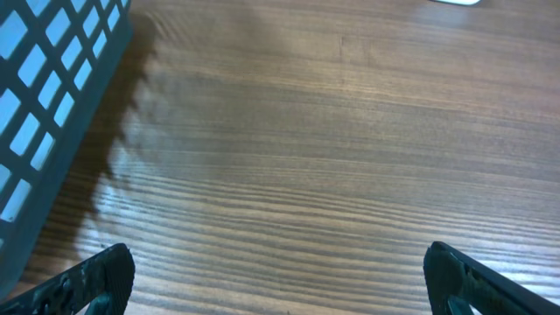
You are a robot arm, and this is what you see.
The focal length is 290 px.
Q: What is the distance between the camera and the surface at [112, 147], in millimetres? Reply in plain English.
A: It's about 261mm away.
Q: Along the viewing direction, how far away is the surface at [10, 129], in millimetres? Reply in plain English.
A: I'd say 162mm.
Q: Find the distance between the surface at [369, 247] and the surface at [112, 147]. I need it in millimetres. Reply in plain English.
A: Around 247mm.
Q: Any idea how far the surface at [522, 217] is from the surface at [507, 262], in millimetres? Reply in plain English.
A: Close to 52mm.
Q: Is the surface at [275, 56] more remote from the camera than the surface at [507, 262]? Write 1 for yes and 0 for no.
A: 1
Q: How far is it from the surface at [10, 129] over to the surface at [275, 56], in millimetres? Reply in plain English.
A: Somewhere around 252mm.
Q: Say the depth of the surface at [522, 217]. I need it in millimetres. Reply in plain English.
A: Approximately 269mm.
